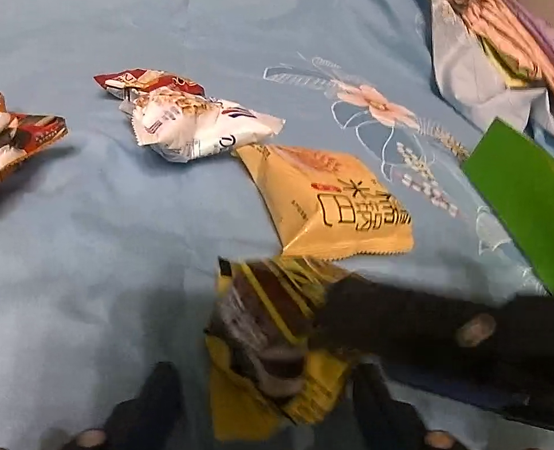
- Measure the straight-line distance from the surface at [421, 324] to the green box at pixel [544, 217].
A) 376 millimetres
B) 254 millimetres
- B)
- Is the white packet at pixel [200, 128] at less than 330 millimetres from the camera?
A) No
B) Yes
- B)
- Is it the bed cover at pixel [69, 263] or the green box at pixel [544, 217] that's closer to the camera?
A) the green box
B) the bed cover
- B)
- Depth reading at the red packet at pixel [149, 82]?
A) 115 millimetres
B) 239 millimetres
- B)
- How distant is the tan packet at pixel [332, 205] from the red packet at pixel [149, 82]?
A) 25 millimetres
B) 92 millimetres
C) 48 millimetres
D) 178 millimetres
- D)
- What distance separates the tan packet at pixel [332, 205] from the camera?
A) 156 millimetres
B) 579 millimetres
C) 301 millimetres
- A)
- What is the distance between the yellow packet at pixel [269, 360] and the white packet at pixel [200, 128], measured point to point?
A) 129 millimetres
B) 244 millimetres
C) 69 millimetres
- A)
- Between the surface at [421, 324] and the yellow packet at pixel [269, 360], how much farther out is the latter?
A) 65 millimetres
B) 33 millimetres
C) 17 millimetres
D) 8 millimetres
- B)
